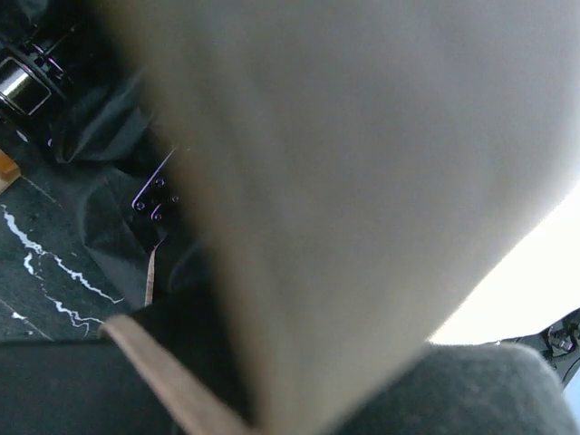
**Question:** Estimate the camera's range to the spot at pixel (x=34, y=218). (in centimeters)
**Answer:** 13.4 centimeters

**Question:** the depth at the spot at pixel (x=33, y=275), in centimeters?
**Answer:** 13.7 centimeters

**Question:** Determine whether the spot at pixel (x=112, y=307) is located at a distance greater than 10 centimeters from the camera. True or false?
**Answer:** true

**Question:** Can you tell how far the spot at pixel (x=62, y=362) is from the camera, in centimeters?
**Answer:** 3.1 centimeters

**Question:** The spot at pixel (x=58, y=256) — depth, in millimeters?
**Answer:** 140 millimeters

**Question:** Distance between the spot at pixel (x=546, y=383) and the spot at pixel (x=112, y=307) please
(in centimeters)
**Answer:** 15.5 centimeters

